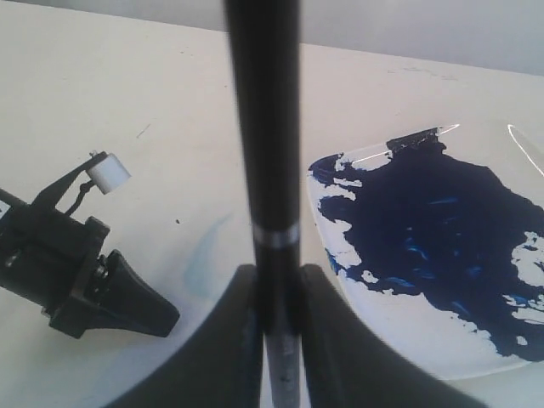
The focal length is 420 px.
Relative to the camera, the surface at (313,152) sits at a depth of 19.0 inches.
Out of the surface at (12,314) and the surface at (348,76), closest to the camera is the surface at (12,314).
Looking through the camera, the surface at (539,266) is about 13.7 inches away.
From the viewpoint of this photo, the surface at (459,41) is 24.0 inches away.
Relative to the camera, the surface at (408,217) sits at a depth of 15.6 inches.
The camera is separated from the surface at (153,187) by 18.8 inches.
